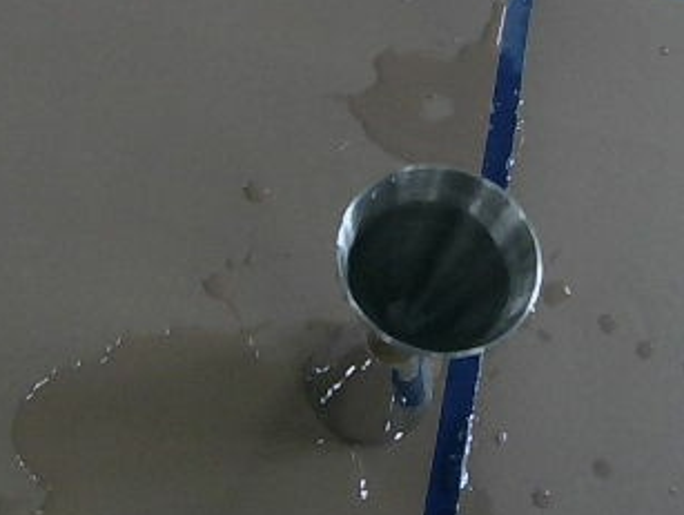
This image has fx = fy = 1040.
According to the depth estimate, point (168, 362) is 13.4 inches from the camera.
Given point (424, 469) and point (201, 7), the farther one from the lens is point (201, 7).
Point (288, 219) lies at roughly 14.2 inches from the camera.
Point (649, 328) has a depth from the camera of 14.2 inches.
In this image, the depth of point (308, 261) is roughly 14.1 inches.
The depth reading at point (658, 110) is 15.6 inches.
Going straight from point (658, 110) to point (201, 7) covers 7.1 inches.
